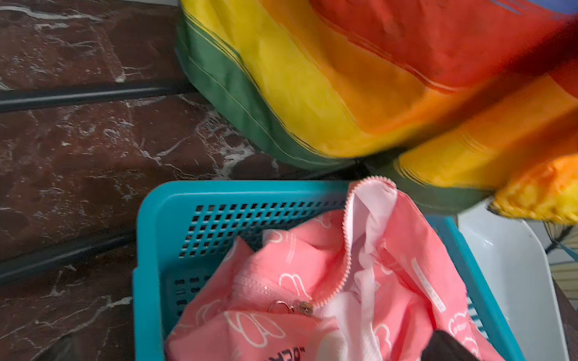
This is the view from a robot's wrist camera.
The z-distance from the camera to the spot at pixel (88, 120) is 37.1 centimetres.
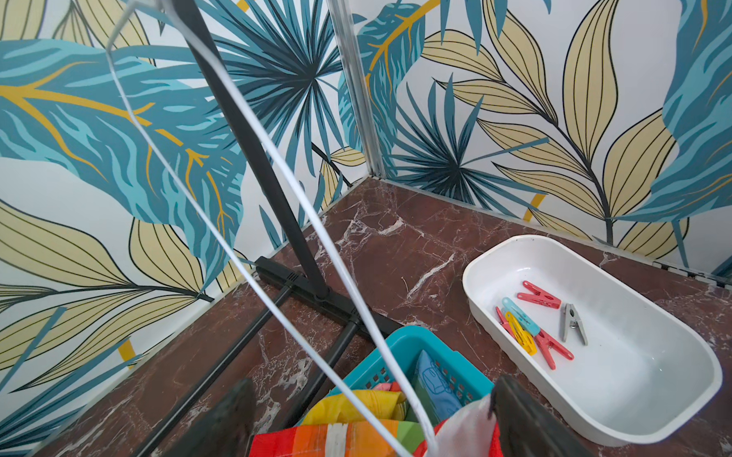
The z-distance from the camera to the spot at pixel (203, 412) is 42.0 centimetres.
